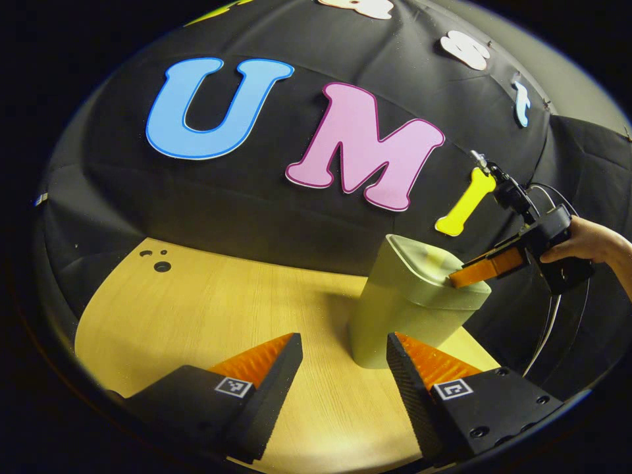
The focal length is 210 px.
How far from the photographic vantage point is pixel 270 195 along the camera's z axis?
0.489 meters

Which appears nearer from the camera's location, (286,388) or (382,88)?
(286,388)

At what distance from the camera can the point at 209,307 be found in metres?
0.412

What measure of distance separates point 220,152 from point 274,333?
1.472 ft

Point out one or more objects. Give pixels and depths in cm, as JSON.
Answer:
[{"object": "pale green bin", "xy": [404, 310], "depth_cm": 28.4}, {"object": "wooden counter", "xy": [217, 310], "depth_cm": 41.3}]

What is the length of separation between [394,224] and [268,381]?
0.558 meters

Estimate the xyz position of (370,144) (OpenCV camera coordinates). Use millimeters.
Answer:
(120, -247, 437)

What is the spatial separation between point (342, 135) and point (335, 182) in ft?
0.423

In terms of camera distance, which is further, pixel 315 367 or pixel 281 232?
pixel 281 232

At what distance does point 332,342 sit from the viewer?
413mm

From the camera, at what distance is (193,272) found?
49.8cm

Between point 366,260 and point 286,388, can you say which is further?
point 366,260

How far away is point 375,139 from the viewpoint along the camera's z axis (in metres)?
0.432

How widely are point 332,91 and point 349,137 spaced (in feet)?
0.431

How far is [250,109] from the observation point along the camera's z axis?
34.2 centimetres

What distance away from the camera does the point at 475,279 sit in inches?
8.66

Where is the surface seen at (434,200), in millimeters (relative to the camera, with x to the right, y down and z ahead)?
(337, -123, 532)

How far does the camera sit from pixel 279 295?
20.62 inches
